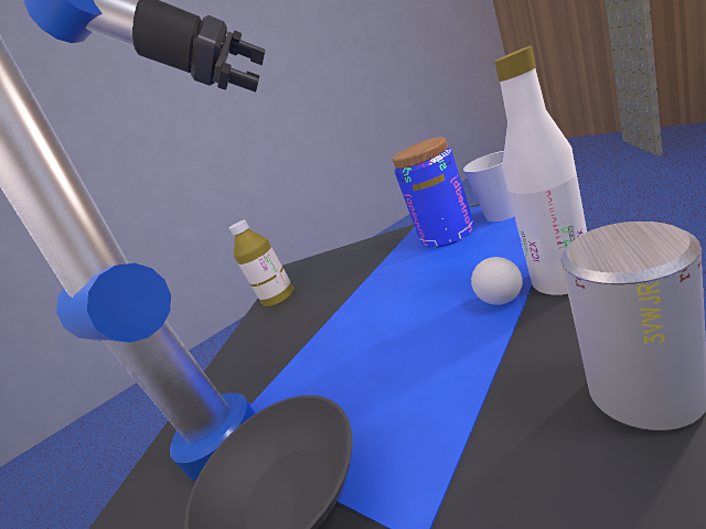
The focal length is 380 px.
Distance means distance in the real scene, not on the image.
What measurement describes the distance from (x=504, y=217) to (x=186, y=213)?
98.94 inches

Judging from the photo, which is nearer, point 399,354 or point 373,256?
point 399,354

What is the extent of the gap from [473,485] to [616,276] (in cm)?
16.6

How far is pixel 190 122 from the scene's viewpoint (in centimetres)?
256.5

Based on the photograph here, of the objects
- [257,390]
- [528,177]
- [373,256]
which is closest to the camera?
[528,177]

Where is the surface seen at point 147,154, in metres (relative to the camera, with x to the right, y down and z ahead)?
(-1.343, -0.716, 2.487)

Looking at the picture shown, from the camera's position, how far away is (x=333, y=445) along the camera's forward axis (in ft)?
1.05

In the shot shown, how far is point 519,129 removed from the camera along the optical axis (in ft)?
1.10

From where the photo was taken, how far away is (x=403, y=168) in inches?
21.83

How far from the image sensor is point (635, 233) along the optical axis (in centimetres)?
22.7

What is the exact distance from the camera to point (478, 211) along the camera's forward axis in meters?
0.66

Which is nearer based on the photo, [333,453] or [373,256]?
[333,453]

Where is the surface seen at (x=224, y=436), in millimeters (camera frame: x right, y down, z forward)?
(-119, 160, 354)

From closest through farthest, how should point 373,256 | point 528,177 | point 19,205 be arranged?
point 19,205, point 528,177, point 373,256

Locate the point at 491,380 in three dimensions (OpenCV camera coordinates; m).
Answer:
(0.120, 0.101, 0.329)

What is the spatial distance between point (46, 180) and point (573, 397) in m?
0.42

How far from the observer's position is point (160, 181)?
2549 mm

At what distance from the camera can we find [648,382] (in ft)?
0.74

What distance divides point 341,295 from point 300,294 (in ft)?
0.32

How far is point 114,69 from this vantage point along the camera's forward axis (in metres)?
2.33

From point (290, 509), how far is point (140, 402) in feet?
8.53

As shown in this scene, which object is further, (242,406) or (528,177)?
(242,406)

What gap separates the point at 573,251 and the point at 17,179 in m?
0.38
